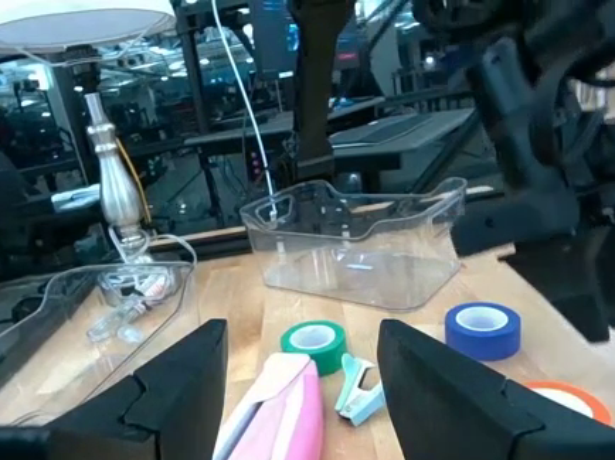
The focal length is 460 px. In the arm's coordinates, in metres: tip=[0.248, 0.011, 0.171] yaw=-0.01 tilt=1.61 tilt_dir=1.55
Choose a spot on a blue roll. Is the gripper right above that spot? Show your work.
Blue roll: pixel (485, 329)
Where the gripper would land: below the picture
Gap right in the picture ≈ 0.161 m
Gap up in the picture ≈ 0.261 m
Picture right, in the arm's axes = (cos(yaw), sin(yaw)) = (cos(-0.01), sin(-0.01)) = (1.000, -0.010)
Picture up, in the arm's axes = (-sin(yaw), cos(yaw)) = (0.010, 1.000)
Move = gap right × picture right + gap up × picture up = 0.161 × (1.000, -0.010) + 0.261 × (0.010, 1.000) = (0.164, 0.259) m
Goal = tip + move = (0.248, 0.011) + (0.164, 0.259) = (0.412, 0.270) m
Length of the move = √(0.164² + 0.259²) = 0.307 m
Lined up (within 0.02 m)? 0.307 ≥ 0.02, so no
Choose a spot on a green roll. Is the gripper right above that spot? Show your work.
Green roll: pixel (312, 341)
Where the gripper would land: below the picture
Gap right in the picture ≈ 0.013 m
Gap up in the picture ≈ 0.285 m
Picture right, in the arm's axes = (cos(yaw), sin(yaw)) = (cos(-0.01), sin(-0.01)) = (1.000, -0.010)
Picture up, in the arm's axes = (-sin(yaw), cos(yaw)) = (0.010, 1.000)
Move = gap right × picture right + gap up × picture up = 0.013 × (1.000, -0.010) + 0.285 × (0.010, 1.000) = (0.016, 0.285) m
Goal = tip + move = (0.248, 0.011) + (0.016, 0.285) = (0.264, 0.296) m
Length of the move = √(0.016² + 0.285²) = 0.285 m
Lined up (within 0.02 m)? 0.285 ≥ 0.02, so no
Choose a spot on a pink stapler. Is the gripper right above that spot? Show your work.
Pink stapler: pixel (277, 425)
Where the gripper would land: below the picture
Gap right in the picture ≈ -0.024 m
Gap up in the picture ≈ 0.167 m
Picture right, in the arm's axes = (cos(yaw), sin(yaw)) = (cos(-0.01), sin(-0.01)) = (1.000, -0.010)
Picture up, in the arm's axes = (-sin(yaw), cos(yaw)) = (0.010, 1.000)
Move = gap right × picture right + gap up × picture up = -0.024 × (1.000, -0.010) + 0.167 × (0.010, 1.000) = (-0.022, 0.167) m
Goal = tip + move = (0.248, 0.011) + (-0.022, 0.167) = (0.226, 0.178) m
Length of the move = √((-0.022)² + 0.167²) = 0.168 m
Lined up (within 0.02 m)? 0.168 ≥ 0.02, so no
